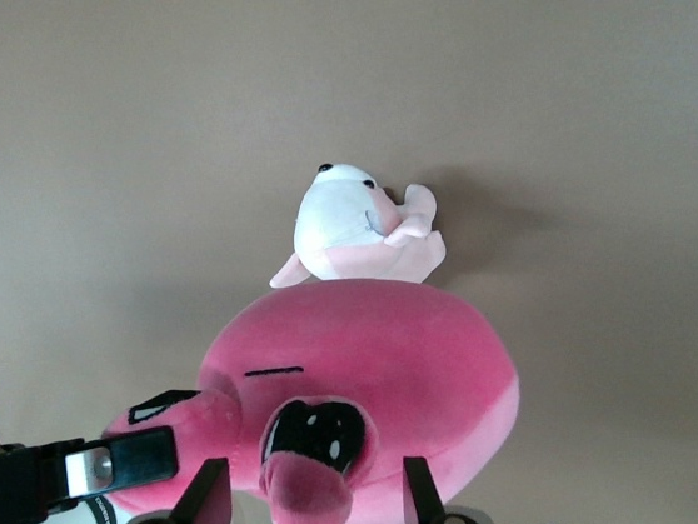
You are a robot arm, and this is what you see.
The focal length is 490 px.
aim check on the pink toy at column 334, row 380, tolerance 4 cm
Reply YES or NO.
YES
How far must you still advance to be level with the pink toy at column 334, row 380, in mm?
37 mm
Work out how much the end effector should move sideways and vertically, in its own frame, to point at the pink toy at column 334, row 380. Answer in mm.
6 mm right, 24 mm up
